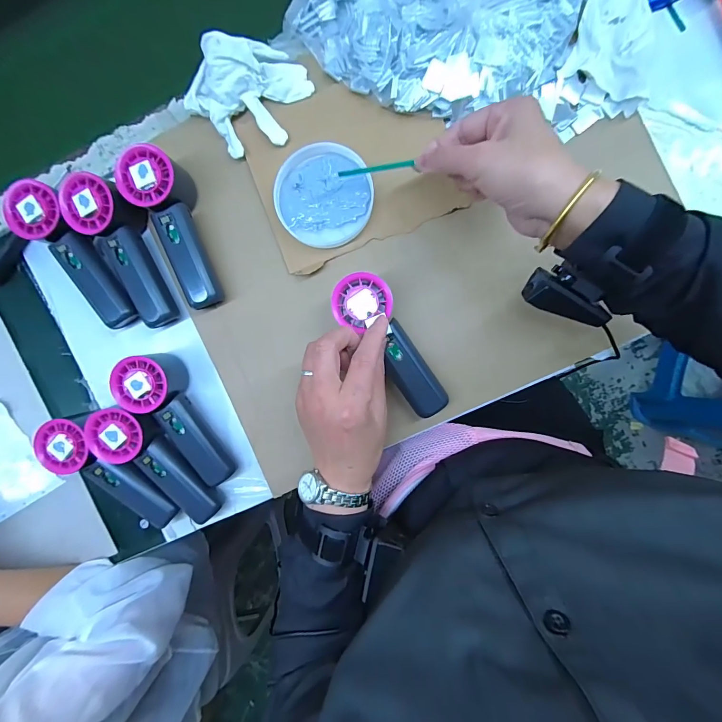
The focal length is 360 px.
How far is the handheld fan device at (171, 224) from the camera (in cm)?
36.5
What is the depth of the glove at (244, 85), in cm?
36.1
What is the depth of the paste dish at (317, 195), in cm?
36.1
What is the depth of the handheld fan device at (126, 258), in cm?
37.7
